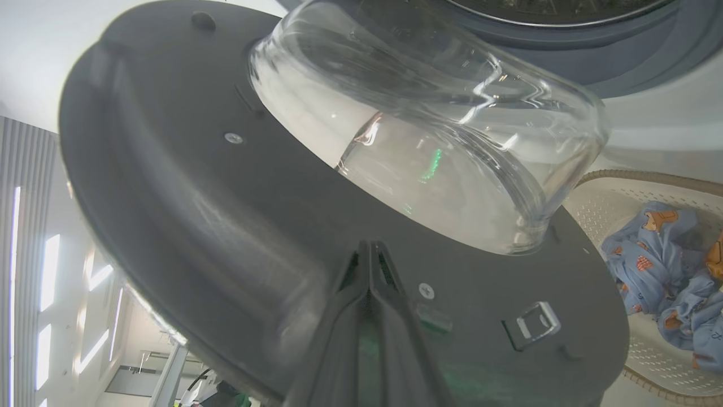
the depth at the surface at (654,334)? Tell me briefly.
The surface at (654,334) sits 14.3in from the camera.
